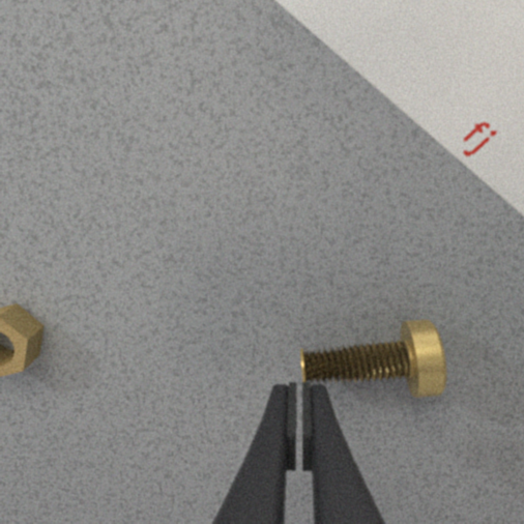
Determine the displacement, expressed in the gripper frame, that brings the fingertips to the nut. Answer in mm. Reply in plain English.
I'd say 85 millimeters left, 3 millimeters up and 23 millimeters forward.

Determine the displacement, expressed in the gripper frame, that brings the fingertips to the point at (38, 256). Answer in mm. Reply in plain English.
I'd say 83 millimeters left, 26 millimeters up and 34 millimeters forward.

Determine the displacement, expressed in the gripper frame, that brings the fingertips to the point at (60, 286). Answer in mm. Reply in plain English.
I'd say 77 millimeters left, 16 millimeters up and 34 millimeters forward.

